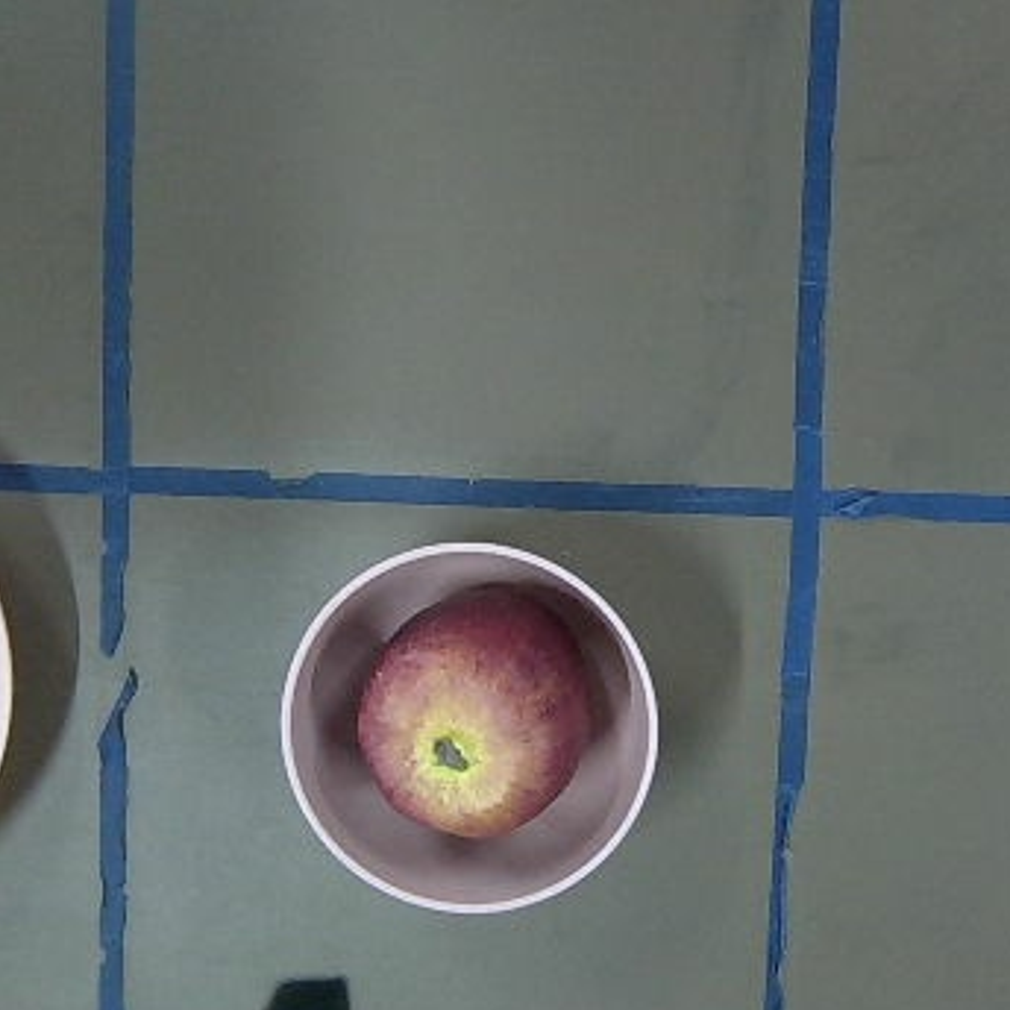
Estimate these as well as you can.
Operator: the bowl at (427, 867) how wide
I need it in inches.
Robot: 4.7
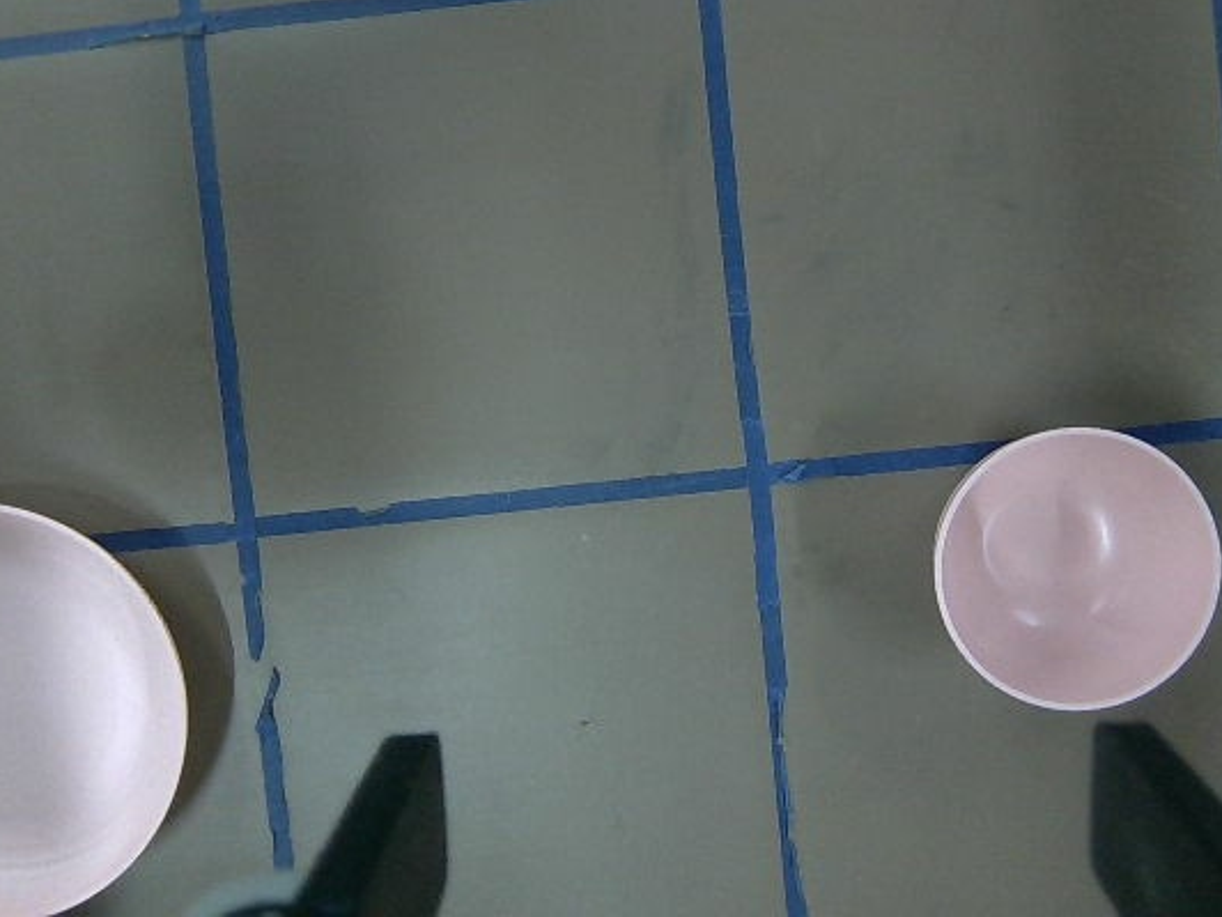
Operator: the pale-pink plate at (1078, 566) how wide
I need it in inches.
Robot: 4.7
